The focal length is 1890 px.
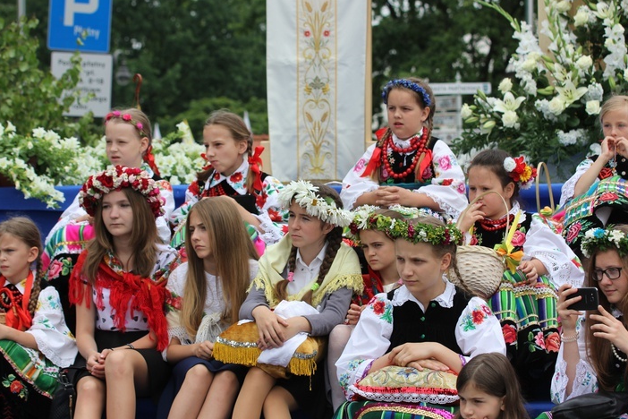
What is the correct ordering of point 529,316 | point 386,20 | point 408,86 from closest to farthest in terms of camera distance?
point 529,316
point 408,86
point 386,20

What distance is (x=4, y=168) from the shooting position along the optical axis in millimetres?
12735

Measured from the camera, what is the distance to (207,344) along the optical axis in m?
9.59

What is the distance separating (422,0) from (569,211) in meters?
32.2

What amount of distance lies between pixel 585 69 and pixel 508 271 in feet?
11.5

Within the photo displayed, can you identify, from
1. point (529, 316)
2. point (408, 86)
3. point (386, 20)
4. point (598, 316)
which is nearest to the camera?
point (598, 316)

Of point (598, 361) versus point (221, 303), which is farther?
point (221, 303)

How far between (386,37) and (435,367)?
33836 mm

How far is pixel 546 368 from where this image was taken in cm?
930

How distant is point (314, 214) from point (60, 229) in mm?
2087

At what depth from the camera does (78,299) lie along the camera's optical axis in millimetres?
10116

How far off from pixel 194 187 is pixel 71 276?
1.89m

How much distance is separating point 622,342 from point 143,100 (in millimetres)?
47981

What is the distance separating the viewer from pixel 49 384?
9793 mm

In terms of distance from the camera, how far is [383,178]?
1171 centimetres

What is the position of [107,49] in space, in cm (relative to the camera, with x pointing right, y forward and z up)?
(-224, 2054, 173)

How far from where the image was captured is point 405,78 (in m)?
11.6

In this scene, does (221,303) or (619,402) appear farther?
(221,303)

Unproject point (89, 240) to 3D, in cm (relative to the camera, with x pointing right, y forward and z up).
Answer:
(-126, 1065, -17)

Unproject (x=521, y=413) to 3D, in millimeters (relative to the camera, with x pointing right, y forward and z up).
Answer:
(825, 7514, -808)

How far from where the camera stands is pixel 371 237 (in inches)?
375

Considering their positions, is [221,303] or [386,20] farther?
[386,20]

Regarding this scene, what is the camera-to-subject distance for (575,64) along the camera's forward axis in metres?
12.9
